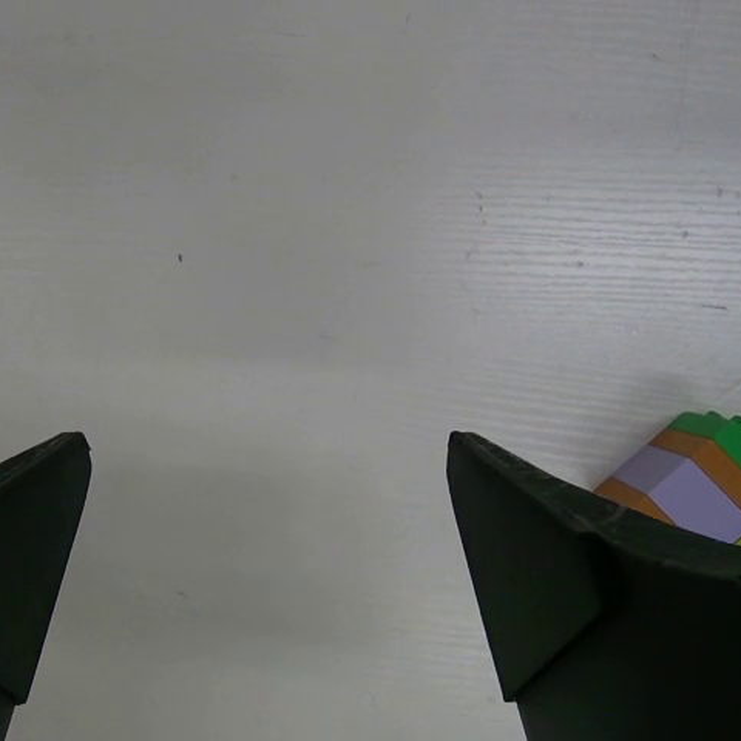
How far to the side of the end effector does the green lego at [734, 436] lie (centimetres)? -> 15.9 to the right
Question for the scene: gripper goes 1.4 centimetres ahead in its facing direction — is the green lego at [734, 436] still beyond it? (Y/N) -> Y
